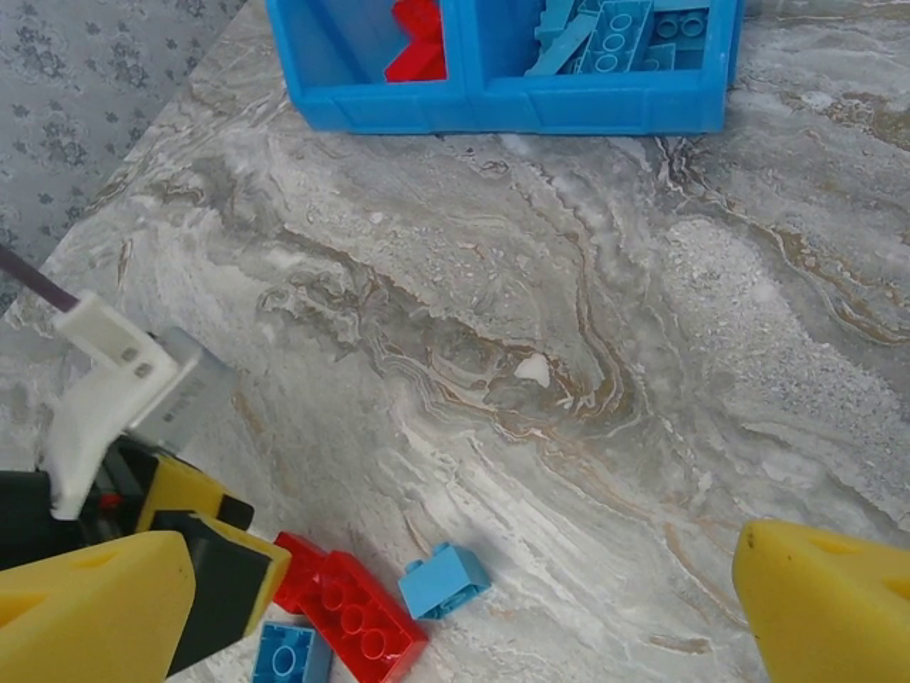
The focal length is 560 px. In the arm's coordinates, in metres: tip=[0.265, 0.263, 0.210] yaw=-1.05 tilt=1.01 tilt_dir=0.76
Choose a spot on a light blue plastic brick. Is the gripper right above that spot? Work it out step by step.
Light blue plastic brick: at (560, 50)
Where the gripper would land: (614, 619)
Offset right in the image ~ 0.023 m (measured parallel to the ground, though from here the point appears left of the landing spot)
Offset up in the image ~ 0.340 m
Image right, in the arm's axes = (cos(yaw), sin(yaw)) = (cos(-1.05), sin(-1.05)) = (0.498, -0.867)
Image up, in the arm's axes = (-sin(yaw), cos(yaw)) = (0.867, 0.498)
Move = offset right * image right + offset up * image up = 0.023 * (0.498, -0.867) + 0.340 * (0.867, 0.498) = (0.306, 0.149) m
New position = tip + move = (0.265, 0.263) + (0.306, 0.149) = (0.571, 0.412) m
Distance to move = sqrt(0.306**2 + 0.149**2) = 0.340 m
Lined up (within 0.02 m)? 0.340 >= 0.02, so no
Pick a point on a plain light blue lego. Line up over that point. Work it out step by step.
Plain light blue lego: at (437, 584)
Where the gripper would land: (614, 619)
Offset right in the image ~ -0.074 m
Offset up in the image ~ 0.016 m
Image right, in the arm's axes = (cos(yaw), sin(yaw)) = (cos(-1.05), sin(-1.05)) = (0.498, -0.867)
Image up, in the arm's axes = (-sin(yaw), cos(yaw)) = (0.867, 0.498)
Move = offset right * image right + offset up * image up = -0.074 * (0.498, -0.867) + 0.016 * (0.867, 0.498) = (-0.023, 0.072) m
New position = tip + move = (0.265, 0.263) + (-0.023, 0.072) = (0.242, 0.335) m
Distance to move = sqrt((-0.023)**2 + 0.072**2) = 0.076 m
Lined up already (within 0.02 m)? 0.076 >= 0.02, so no
